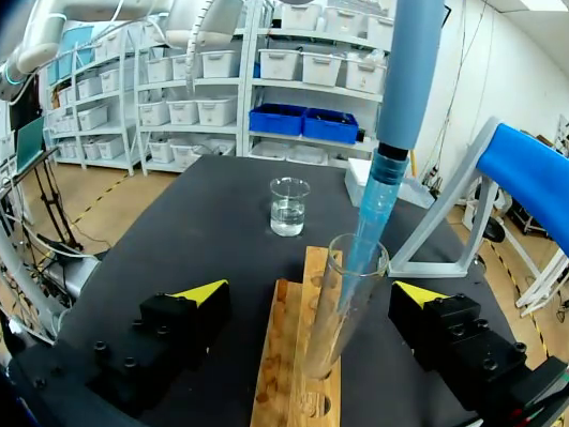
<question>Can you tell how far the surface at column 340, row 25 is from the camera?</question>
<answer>118.3 cm.</answer>
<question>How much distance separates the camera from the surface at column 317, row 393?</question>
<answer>12.1 cm.</answer>
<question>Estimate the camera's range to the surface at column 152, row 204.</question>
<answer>43.3 cm.</answer>
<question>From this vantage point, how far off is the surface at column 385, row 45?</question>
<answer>119.3 cm.</answer>
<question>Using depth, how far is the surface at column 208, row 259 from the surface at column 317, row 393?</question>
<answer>25.7 cm.</answer>
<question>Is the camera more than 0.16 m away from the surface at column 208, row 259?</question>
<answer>Yes.</answer>
